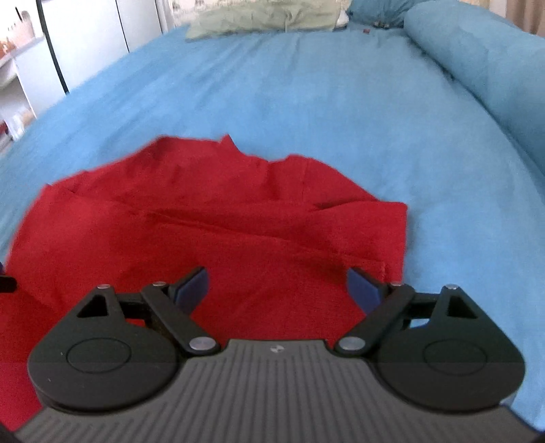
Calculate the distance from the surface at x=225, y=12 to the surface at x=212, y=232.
~1154 mm
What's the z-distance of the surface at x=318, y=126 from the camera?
~308 mm
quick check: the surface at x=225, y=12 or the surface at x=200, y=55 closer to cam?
the surface at x=200, y=55
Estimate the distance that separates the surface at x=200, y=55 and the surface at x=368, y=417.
~837 mm
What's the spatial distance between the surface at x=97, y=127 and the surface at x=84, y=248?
~330 mm
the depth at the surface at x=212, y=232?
~197 mm
